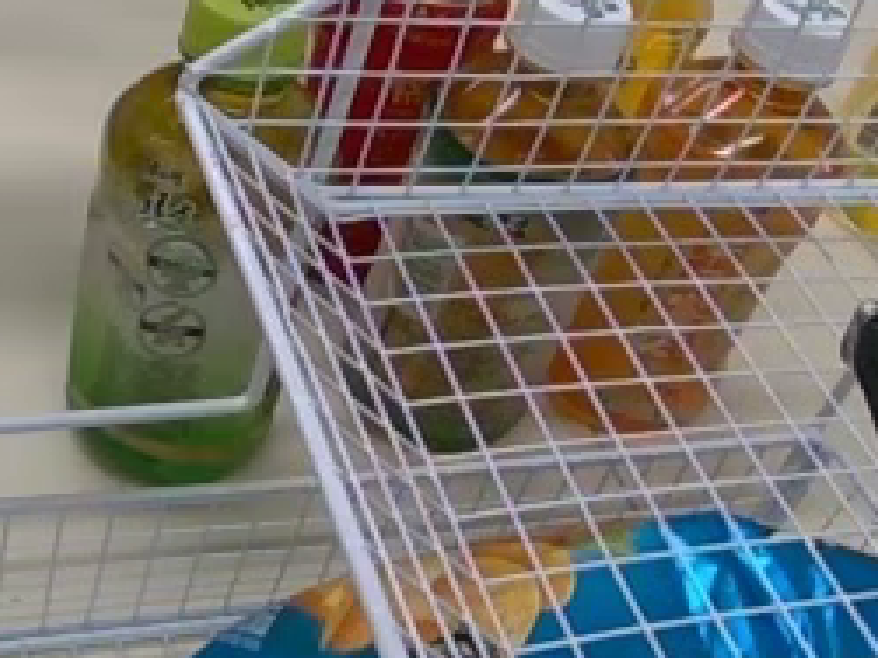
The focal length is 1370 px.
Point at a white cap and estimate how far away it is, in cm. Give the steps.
Position in the image: (792, 36)
Edge pixels: (750, 9), (841, 55)
Size in pixels = √((841 - 750)² + (55 - 9)²) = 102 px
Physical size ≈ 2.6 cm
Depth = focal length × physical size / size in pixels = 1370 × 2.6 / 102 = 34.9 cm
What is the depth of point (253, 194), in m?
0.243
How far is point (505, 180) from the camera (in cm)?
30.9
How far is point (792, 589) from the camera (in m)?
0.267
